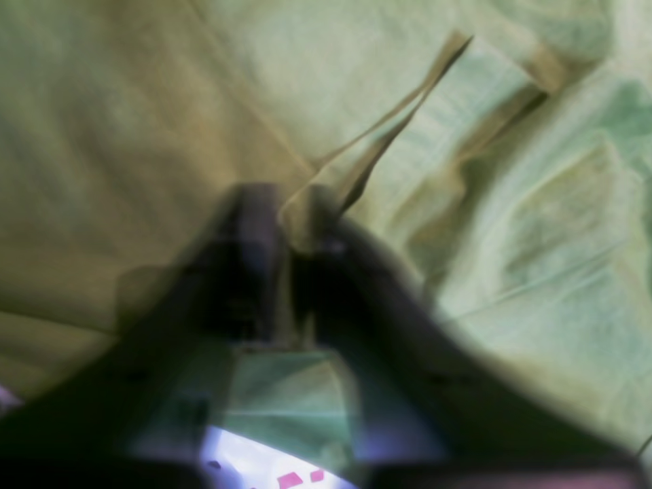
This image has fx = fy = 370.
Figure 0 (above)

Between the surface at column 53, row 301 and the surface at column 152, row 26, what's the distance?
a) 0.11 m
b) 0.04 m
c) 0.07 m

a

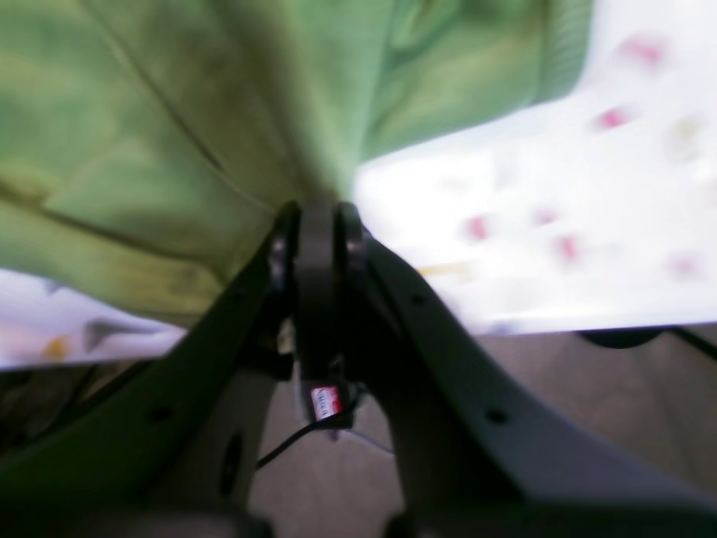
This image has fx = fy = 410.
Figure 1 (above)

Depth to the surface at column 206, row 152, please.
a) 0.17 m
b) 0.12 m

b

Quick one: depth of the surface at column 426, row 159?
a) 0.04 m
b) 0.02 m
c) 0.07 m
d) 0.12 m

d

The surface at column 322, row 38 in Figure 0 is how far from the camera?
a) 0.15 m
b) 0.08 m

a

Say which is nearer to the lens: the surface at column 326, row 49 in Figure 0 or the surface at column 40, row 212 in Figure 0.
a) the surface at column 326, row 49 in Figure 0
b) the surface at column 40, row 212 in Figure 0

b

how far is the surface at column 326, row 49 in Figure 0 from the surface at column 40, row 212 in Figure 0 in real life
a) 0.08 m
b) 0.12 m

b

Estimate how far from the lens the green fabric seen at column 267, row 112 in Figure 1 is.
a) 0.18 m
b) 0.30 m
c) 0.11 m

c

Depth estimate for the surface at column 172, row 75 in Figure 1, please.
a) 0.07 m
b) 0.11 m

b

